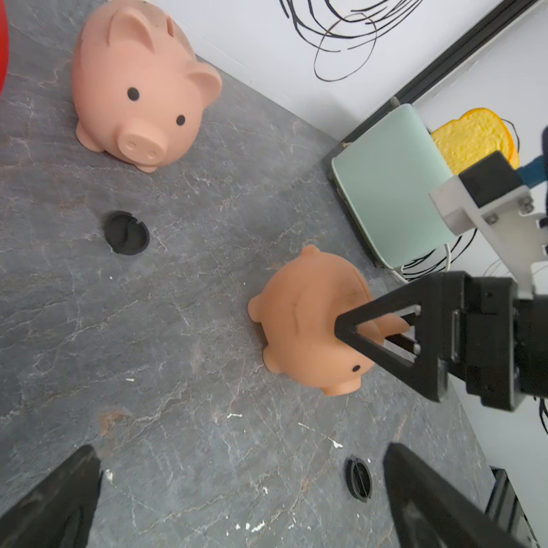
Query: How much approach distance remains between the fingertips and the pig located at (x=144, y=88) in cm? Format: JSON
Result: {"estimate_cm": 18.0}
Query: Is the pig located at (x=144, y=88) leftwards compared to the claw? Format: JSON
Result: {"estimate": true}
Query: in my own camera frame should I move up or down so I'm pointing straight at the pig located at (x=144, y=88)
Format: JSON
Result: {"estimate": "up"}
